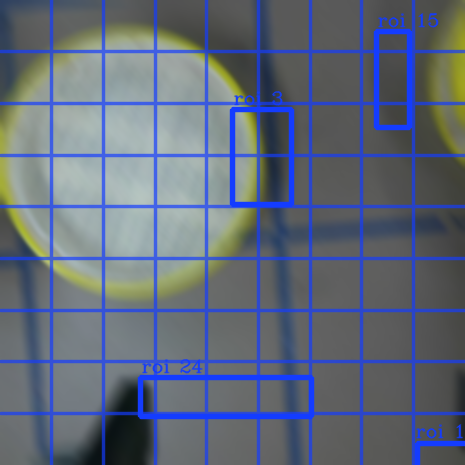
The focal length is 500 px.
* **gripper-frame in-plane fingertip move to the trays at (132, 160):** 129 millimeters left, 70 millimeters up.
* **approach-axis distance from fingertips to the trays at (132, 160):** 292 millimeters.
